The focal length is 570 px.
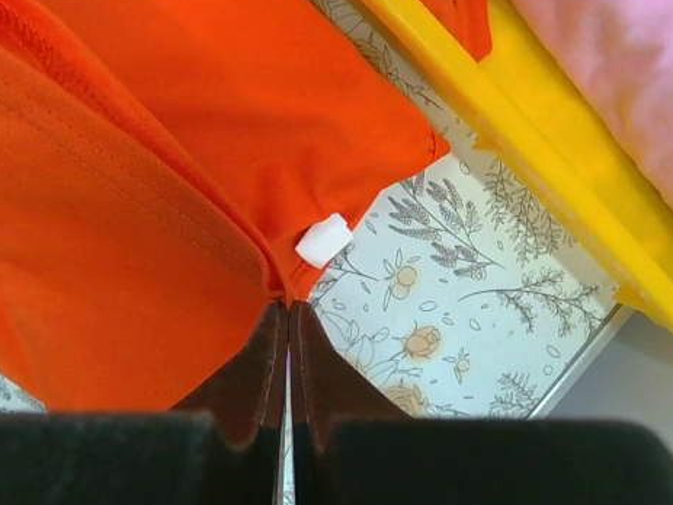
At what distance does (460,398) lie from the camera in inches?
12.72

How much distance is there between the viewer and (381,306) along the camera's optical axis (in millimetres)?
295

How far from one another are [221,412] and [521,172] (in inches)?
10.12

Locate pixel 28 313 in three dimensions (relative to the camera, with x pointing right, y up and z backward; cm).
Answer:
(-12.3, -2.4, -21.9)

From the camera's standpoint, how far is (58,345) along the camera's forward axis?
0.22 metres

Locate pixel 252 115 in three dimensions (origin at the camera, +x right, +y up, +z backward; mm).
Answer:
(-36, 58, -239)

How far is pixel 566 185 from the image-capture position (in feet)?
0.78

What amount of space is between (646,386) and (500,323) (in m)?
0.10

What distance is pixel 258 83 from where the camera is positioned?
0.24m

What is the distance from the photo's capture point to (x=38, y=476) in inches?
1.22

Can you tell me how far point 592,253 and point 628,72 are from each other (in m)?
0.10

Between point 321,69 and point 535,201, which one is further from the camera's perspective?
point 535,201

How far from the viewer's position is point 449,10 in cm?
24.8

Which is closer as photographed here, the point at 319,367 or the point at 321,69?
the point at 319,367

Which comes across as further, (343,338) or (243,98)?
(343,338)

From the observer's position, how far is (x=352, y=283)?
0.29 meters

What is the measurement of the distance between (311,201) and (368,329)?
7.9 centimetres

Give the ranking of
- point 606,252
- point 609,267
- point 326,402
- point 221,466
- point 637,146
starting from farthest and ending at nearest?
1. point 609,267
2. point 637,146
3. point 606,252
4. point 326,402
5. point 221,466

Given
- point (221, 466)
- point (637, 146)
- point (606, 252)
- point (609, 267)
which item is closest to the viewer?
point (221, 466)

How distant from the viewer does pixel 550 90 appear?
0.960ft

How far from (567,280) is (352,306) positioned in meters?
0.13

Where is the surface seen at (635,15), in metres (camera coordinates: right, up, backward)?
(0.120, 0.096, -0.235)

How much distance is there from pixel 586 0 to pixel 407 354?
183 millimetres
